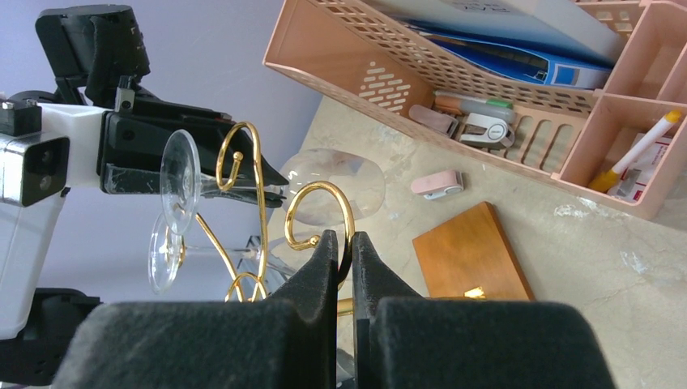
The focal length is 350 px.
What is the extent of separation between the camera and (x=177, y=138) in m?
0.230

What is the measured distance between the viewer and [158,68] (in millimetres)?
599

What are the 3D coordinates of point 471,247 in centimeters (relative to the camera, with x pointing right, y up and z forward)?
(15.3, -5.9, 44.2)

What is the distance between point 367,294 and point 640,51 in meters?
0.373

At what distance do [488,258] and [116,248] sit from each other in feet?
2.264

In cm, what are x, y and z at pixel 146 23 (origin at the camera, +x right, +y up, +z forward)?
(-33.0, 28.5, 56.2)

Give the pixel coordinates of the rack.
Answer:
(349, 220)

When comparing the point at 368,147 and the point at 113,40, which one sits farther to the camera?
the point at 368,147

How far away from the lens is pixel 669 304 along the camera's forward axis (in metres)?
0.315

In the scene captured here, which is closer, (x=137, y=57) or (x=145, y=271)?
(x=137, y=57)

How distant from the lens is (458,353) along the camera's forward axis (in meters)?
0.031

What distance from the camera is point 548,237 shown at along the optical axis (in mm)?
396

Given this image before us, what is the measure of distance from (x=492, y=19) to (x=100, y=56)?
29.8cm

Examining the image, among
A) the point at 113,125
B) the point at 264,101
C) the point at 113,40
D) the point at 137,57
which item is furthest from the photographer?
the point at 264,101

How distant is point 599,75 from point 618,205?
11.8cm

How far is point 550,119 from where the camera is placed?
411 millimetres

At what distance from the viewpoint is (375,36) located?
1.320 feet

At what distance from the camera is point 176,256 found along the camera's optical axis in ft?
0.854
